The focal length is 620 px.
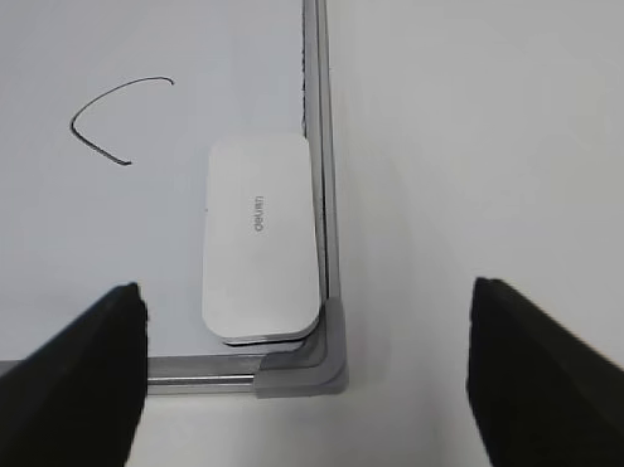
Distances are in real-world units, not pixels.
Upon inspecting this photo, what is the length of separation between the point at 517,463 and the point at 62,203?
34.7 cm

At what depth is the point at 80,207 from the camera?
15.15 inches

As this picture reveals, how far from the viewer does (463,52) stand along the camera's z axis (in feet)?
1.48

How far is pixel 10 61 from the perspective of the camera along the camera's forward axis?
17.92 inches

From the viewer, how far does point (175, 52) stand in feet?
1.49

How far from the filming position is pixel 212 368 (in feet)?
1.06

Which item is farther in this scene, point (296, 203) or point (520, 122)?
point (520, 122)

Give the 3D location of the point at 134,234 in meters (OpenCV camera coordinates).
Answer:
(-0.107, 0.001, 0.373)

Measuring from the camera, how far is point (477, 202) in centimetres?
38.3

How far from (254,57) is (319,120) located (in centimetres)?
8.0

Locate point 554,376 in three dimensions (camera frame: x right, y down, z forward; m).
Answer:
(0.032, 0.019, 0.085)

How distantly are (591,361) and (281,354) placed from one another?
0.810ft

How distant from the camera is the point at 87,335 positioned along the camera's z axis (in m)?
0.10

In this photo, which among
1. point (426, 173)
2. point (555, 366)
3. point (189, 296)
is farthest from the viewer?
point (426, 173)

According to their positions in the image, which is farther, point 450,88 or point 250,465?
point 450,88

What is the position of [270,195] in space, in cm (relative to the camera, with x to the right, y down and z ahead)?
(-2.4, -2.2, 35.9)

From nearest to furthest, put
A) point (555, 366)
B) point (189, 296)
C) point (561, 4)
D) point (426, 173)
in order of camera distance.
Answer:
point (555, 366) < point (189, 296) < point (426, 173) < point (561, 4)

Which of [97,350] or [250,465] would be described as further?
[250,465]

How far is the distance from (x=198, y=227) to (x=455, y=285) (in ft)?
0.51

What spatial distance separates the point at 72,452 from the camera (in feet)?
0.29

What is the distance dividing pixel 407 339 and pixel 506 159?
0.14m

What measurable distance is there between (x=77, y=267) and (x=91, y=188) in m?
0.06

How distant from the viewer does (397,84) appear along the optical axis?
1.433 ft
